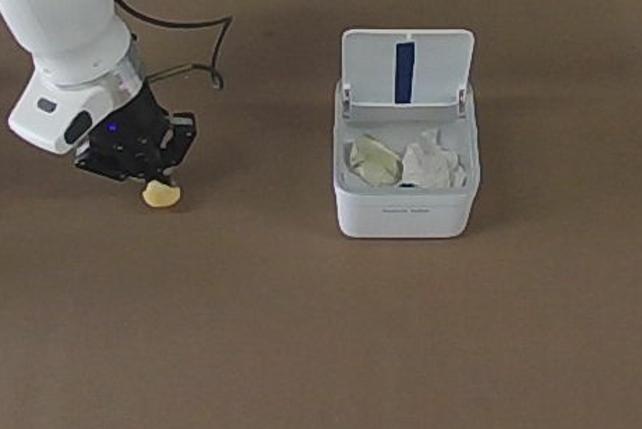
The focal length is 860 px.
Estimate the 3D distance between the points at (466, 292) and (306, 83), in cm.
33.3
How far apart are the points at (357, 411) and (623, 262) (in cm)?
33.2
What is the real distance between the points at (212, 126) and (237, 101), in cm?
4.5
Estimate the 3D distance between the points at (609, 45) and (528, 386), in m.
0.467
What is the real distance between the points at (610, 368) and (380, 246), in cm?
27.0
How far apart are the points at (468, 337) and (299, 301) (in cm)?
18.2
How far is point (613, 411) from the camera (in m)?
0.851
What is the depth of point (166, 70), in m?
1.086
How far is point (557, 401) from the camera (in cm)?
85.6
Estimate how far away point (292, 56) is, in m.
1.105
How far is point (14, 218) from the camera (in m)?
0.961
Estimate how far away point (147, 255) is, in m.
0.940
